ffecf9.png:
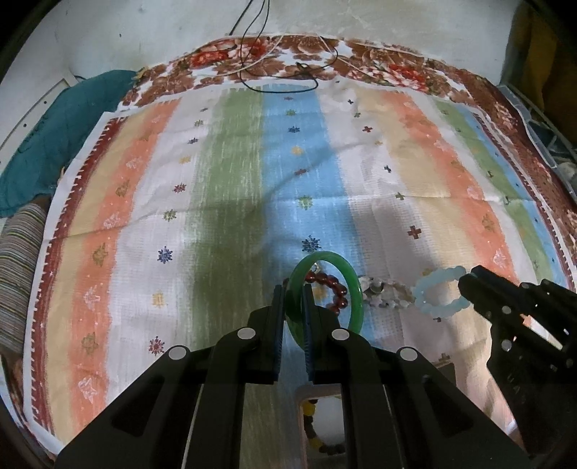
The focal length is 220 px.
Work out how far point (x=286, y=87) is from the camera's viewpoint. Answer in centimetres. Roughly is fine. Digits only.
45

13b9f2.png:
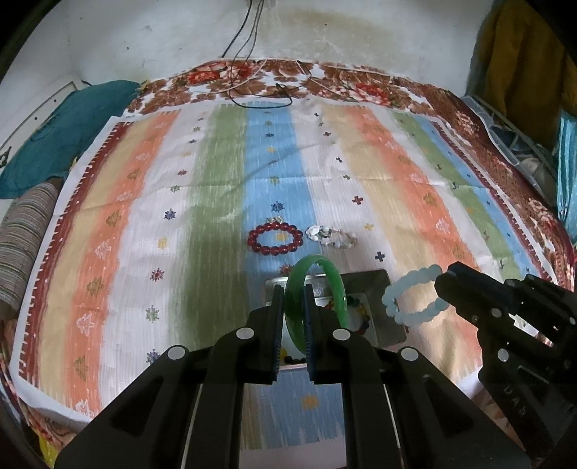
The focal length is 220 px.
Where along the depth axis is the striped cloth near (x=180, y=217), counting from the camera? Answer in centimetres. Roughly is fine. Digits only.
33

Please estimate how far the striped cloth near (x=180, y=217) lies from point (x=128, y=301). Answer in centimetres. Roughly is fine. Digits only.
16

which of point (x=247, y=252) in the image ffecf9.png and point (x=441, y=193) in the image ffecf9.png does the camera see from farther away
point (x=441, y=193) in the image ffecf9.png

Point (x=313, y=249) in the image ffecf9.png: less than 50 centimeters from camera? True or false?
true

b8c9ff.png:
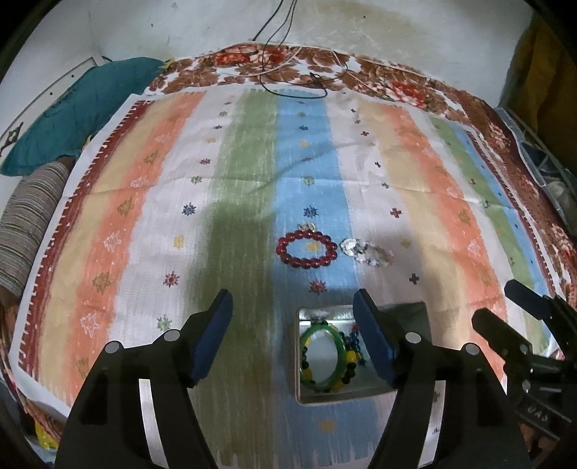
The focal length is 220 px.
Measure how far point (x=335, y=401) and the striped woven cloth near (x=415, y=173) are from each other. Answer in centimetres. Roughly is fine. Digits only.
43

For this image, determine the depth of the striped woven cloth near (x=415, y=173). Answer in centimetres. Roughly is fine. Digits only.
40

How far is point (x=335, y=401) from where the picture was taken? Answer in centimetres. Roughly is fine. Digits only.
15

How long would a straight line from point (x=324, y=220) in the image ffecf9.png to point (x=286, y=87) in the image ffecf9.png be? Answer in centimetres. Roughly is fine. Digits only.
40

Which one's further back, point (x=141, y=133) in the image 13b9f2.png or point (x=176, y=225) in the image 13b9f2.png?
point (x=141, y=133) in the image 13b9f2.png

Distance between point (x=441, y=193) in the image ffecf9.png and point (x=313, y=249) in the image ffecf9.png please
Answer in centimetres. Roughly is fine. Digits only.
24

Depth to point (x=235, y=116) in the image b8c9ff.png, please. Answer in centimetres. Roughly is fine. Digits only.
45

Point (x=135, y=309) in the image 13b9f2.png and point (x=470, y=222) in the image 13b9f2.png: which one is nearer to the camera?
point (x=135, y=309) in the image 13b9f2.png

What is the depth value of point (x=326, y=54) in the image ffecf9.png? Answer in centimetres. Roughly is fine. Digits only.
53

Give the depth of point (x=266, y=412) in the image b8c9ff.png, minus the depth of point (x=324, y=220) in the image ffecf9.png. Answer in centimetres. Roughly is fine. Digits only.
-10

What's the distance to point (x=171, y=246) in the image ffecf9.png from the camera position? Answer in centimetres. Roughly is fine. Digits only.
25

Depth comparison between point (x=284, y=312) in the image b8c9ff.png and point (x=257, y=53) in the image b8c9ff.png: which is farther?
point (x=257, y=53) in the image b8c9ff.png

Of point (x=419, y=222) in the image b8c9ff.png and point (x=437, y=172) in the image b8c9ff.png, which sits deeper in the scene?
point (x=437, y=172) in the image b8c9ff.png

